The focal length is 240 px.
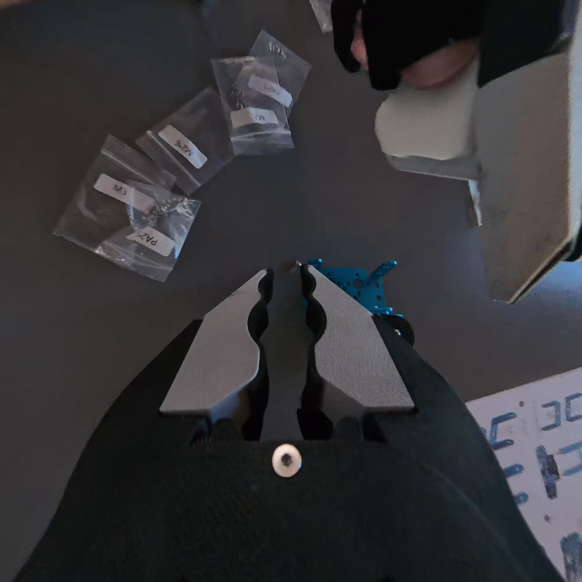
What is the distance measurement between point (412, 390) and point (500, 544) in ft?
0.10

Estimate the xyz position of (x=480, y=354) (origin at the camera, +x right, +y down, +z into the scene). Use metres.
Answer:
(0.161, 0.054, 0.208)

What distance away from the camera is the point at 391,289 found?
0.617 feet

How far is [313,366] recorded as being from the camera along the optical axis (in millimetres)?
75

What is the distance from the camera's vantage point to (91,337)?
141mm

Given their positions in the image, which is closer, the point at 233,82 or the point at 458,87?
the point at 458,87

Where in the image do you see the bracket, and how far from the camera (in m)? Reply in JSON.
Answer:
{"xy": [356, 286], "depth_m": 0.176}

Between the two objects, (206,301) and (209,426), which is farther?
(206,301)

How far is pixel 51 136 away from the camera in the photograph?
13.7 centimetres

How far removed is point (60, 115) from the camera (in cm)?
13.8

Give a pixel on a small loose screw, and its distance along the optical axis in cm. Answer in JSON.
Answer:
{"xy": [293, 267], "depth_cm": 17.0}

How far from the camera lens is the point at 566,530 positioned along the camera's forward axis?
21.3cm

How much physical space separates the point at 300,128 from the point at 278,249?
0.289 ft

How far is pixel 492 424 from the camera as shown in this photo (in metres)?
0.21

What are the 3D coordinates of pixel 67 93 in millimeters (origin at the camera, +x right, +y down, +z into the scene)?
(-127, -113, 139)

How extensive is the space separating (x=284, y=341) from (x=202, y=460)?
119 mm

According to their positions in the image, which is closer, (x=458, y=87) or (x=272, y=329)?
(x=458, y=87)

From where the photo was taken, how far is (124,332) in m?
0.14
